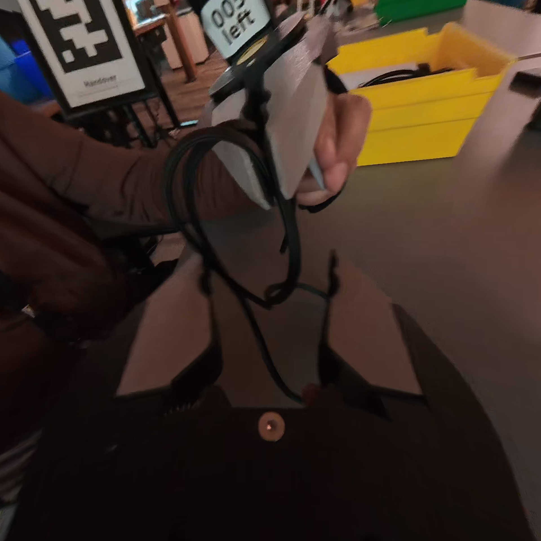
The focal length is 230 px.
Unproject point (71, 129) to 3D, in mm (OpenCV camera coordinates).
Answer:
(-276, -195, 315)

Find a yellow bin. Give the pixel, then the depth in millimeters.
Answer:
(424, 111), 271 millimeters

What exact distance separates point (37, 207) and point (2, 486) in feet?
1.178

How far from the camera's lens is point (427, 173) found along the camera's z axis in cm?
30.6

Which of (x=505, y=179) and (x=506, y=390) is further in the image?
(x=505, y=179)

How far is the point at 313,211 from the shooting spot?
9.06 inches

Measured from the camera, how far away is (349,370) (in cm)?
6.5

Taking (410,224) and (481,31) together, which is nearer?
(410,224)

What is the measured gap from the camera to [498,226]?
236 mm

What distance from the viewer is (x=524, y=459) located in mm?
137

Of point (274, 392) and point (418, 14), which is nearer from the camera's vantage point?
point (274, 392)

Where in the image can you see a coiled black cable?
(187, 187)

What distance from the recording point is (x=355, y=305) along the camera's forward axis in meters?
0.089

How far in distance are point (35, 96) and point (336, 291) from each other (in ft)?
7.018

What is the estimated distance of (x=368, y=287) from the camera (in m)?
0.101

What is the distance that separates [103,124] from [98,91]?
1.638 m

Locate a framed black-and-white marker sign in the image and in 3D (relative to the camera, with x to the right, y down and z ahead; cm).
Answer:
(79, 50), at (-45.7, -52.7, 54.3)

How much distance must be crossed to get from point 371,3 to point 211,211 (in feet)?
4.584

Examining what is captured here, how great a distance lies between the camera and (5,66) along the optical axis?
1.211 m

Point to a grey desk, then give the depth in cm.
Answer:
[439,234], 24.5 cm

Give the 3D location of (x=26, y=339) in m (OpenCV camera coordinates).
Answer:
(-0.291, 0.083, 0.271)
